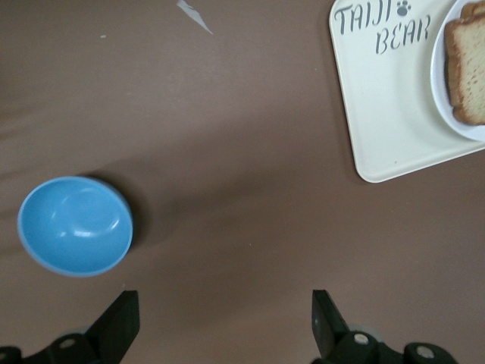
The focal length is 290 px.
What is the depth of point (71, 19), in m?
0.351
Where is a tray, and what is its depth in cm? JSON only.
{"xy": [383, 38], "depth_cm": 39.8}
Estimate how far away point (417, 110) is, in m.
0.431
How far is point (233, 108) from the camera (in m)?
0.399
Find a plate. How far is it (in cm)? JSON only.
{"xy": [470, 132], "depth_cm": 43.2}
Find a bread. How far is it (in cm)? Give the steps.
Pixel: (464, 33)
Edges: (464, 18), (464, 122)
Apparent size = 122 - 18 = 104 px
Actual size: about 12.9 cm
Distance = focal length * actual size / apparent size = 290 * 12.9 / 104 = 36.0 cm
